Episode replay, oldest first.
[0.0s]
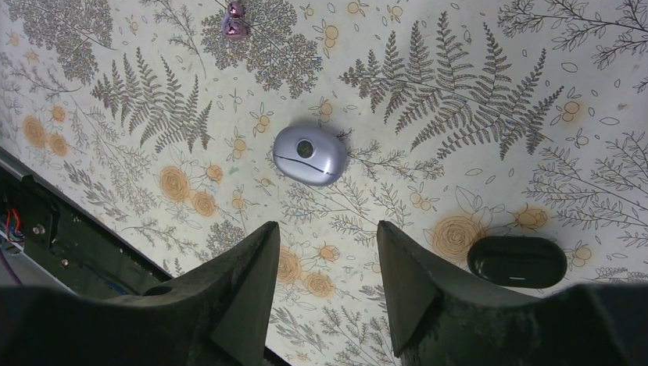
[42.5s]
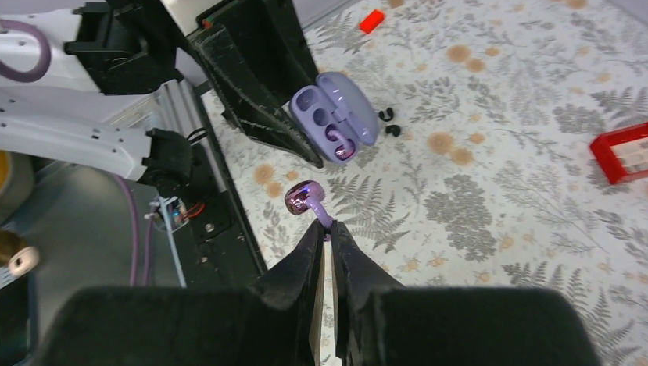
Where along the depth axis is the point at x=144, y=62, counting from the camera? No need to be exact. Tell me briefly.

About 31 centimeters.

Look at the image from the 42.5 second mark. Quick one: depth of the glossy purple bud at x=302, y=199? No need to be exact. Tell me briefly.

The depth is 15 centimeters.

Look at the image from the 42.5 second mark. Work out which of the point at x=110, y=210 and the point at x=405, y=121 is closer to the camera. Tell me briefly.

Looks like the point at x=405, y=121.

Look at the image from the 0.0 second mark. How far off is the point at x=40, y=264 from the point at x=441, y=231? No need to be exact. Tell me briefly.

~55 centimeters

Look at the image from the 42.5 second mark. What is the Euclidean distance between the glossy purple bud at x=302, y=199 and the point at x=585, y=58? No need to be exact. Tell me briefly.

About 60 centimeters apart.

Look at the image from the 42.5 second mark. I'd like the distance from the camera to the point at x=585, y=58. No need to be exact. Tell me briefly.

Estimated at 52 centimeters.

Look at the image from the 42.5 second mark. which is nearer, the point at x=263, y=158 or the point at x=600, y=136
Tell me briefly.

The point at x=600, y=136 is closest.

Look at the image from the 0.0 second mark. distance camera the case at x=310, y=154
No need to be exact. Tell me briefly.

I'd estimate 27 centimeters.

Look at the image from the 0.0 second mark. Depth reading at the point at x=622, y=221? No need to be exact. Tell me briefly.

23 centimeters.

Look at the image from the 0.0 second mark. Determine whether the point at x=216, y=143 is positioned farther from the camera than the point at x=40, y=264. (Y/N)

N

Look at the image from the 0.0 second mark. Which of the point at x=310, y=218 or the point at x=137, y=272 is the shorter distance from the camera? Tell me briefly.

The point at x=310, y=218 is nearer.

